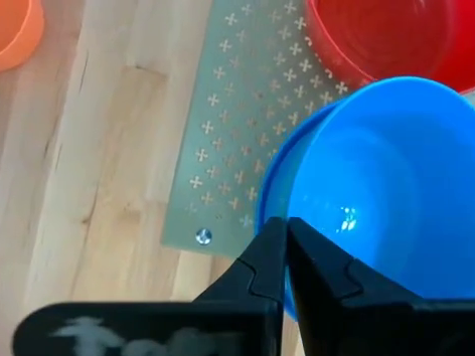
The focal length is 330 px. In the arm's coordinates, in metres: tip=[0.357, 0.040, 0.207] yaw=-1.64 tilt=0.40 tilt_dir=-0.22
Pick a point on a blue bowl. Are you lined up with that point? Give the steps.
Blue bowl: pixel (400, 179)
Spot straight below the gripper: (257, 207)
Error right in the image ≈ 0.068 m
Error up in the image ≈ 0.021 m
Image right, in the arm's axes = (cos(yaw), sin(yaw)) = (cos(-1.64), sin(-1.64)) = (-0.069, -0.998)
Image up, in the arm's axes = (-sin(yaw), cos(yaw)) = (0.998, -0.069)
Move = error right × image right + error up × image up = 0.068 × (-0.069, -0.998) + 0.021 × (0.998, -0.069) = (0.016, -0.069) m
Goal = tip + move = (0.357, 0.040) + (0.016, -0.069) = (0.373, -0.029) m
Length of the move = √(0.016² + (-0.069)²) = 0.071 m
Lined up (within 0.02 m)? 0.071 ≥ 0.02, so no
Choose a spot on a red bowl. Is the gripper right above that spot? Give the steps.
Red bowl: pixel (445, 40)
Spot straight below the gripper: (257, 207)
Error right in the image ≈ 0.105 m
Error up in the image ≈ 0.105 m
Image right, in the arm's axes = (cos(yaw), sin(yaw)) = (cos(-1.64), sin(-1.64)) = (-0.069, -0.998)
Image up, in the arm's axes = (-sin(yaw), cos(yaw)) = (0.998, -0.069)
Move = error right × image right + error up × image up = 0.105 × (-0.069, -0.998) + 0.105 × (0.998, -0.069) = (0.098, -0.112) m
Goal = tip + move = (0.357, 0.040) + (0.098, -0.112) = (0.455, -0.072) m
Length of the move = √(0.098² + (-0.112)²) = 0.149 m
Lined up (within 0.02 m)? 0.149 ≥ 0.02, so no
